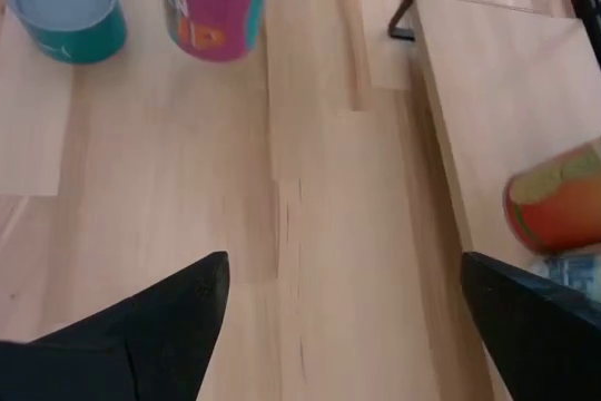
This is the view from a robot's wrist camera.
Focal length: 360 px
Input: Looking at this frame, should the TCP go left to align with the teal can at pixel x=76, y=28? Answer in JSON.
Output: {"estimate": true}
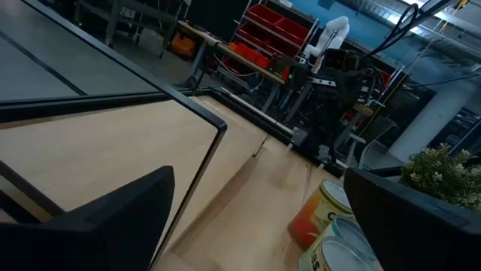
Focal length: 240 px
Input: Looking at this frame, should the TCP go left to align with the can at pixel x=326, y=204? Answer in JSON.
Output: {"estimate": false}
